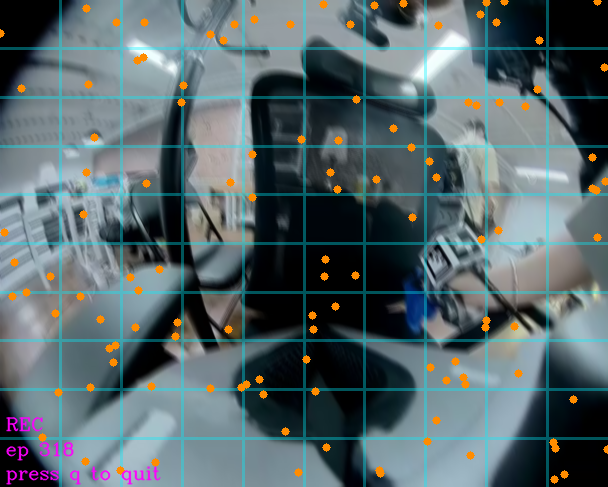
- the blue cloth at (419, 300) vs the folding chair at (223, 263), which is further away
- the folding chair
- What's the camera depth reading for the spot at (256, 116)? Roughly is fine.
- around 10 inches
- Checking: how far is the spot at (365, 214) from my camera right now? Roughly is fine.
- around 12 inches
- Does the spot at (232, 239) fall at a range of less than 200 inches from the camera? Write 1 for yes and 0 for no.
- 1
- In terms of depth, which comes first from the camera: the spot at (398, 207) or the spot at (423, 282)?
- the spot at (423, 282)
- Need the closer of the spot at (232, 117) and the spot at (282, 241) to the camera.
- the spot at (282, 241)
